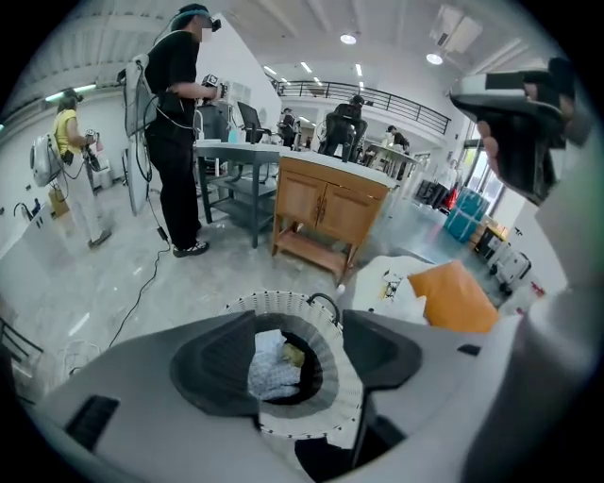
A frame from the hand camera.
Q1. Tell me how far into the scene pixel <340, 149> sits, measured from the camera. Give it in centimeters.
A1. about 164.0 cm

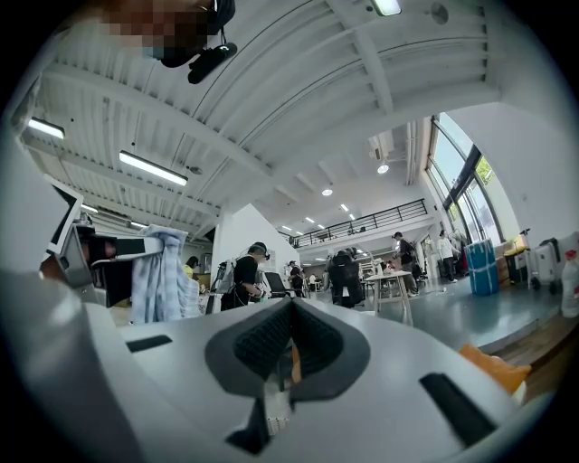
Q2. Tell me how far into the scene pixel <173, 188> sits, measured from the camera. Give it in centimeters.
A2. about 231.0 cm

